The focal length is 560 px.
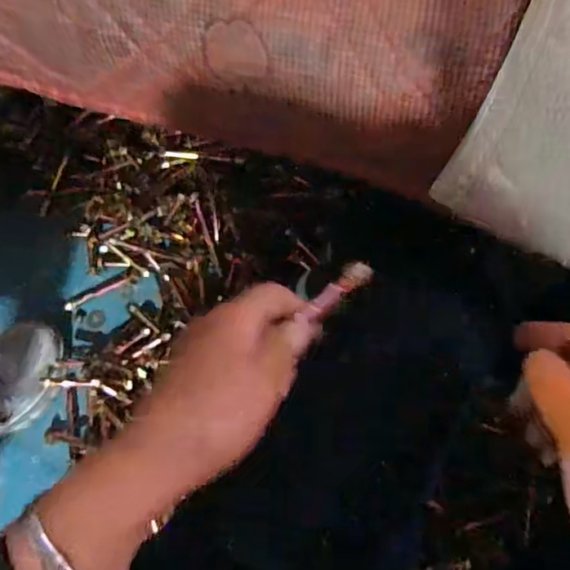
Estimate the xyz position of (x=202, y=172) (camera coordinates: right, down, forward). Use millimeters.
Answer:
(-106, -146, 708)

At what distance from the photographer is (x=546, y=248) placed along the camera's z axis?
28.5 cm

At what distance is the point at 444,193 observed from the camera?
0.963ft

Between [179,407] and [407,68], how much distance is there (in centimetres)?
19.8

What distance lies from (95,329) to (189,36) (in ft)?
1.741

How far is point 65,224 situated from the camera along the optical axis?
77.4cm

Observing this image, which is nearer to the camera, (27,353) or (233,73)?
(233,73)

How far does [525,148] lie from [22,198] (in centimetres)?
67.1

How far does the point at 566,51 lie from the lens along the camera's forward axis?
258 mm

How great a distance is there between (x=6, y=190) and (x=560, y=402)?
2.328 feet

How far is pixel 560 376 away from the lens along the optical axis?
0.854 feet

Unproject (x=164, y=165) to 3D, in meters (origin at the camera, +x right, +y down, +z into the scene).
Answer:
(-0.157, -0.157, 0.716)

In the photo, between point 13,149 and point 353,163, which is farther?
point 13,149

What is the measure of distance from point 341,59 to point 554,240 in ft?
0.471

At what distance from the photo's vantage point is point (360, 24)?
27.2 cm

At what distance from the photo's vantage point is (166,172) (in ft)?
2.352

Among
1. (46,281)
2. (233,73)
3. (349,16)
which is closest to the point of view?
(349,16)

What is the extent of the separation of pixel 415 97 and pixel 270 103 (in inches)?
3.28

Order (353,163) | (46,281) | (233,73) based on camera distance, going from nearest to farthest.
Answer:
(233,73) < (353,163) < (46,281)

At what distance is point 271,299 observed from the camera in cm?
30.5

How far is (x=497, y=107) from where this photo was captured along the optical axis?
10.51 inches

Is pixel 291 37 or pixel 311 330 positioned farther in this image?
pixel 311 330

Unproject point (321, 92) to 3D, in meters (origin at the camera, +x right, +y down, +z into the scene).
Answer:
(0.020, -0.106, 0.297)
